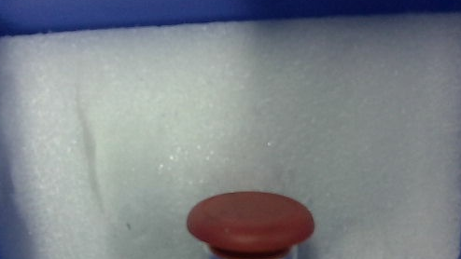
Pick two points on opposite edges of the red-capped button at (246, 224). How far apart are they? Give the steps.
True size ≈ 4.1 cm
Edges: (188, 224), (314, 224)
Size in pixels = 314 − 188 = 126 px
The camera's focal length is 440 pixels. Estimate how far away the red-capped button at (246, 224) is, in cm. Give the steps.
Depth = focal length × true size ÷ size in pixels = 440 × 4.1 ÷ 126 = 14.3 cm
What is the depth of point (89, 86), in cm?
17.0
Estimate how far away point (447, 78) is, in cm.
16.8
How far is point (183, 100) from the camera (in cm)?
17.1
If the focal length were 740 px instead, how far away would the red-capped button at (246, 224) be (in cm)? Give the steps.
Depth = focal length × true size ÷ size in pixels = 740 × 4.1 ÷ 126 = 24.1 cm
